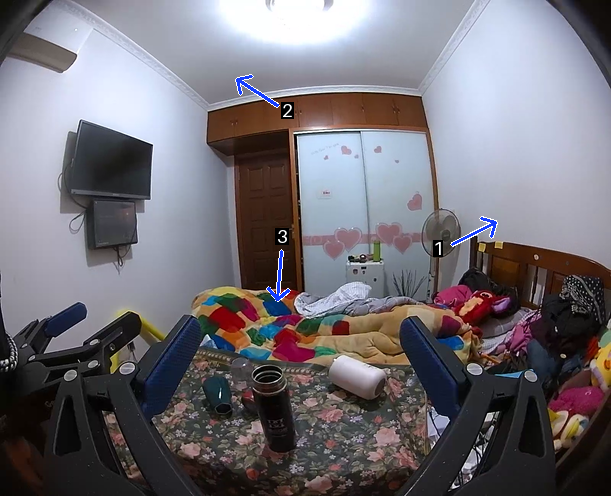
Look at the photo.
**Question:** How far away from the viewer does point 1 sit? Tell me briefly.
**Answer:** Close to 1187 millimeters.

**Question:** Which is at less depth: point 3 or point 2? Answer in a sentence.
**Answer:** It looks like point 3 is nearer.

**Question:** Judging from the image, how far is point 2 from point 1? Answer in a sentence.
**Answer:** It comes to 2571 millimeters.

